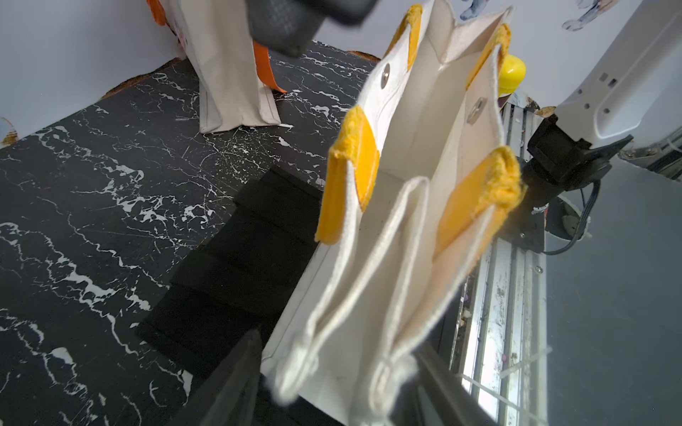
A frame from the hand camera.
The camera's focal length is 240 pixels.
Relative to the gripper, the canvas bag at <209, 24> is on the left.
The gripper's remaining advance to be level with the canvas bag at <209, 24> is 354 mm.
